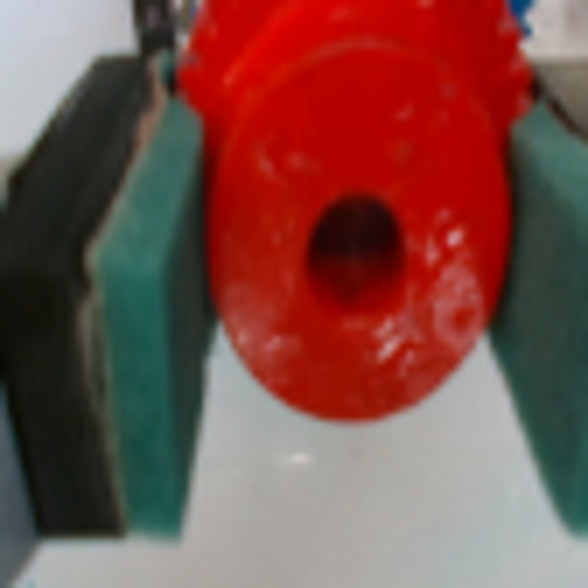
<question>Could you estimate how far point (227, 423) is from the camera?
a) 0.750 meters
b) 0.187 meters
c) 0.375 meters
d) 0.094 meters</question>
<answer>c</answer>
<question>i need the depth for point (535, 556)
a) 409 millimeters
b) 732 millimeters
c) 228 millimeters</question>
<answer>a</answer>
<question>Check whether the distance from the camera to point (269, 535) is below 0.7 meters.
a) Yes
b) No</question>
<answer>a</answer>
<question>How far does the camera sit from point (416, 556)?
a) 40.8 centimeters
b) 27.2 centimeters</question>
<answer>a</answer>
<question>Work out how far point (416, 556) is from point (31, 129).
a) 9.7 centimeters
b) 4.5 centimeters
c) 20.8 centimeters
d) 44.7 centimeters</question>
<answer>d</answer>
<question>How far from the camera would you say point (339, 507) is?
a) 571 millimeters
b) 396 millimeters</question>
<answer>b</answer>
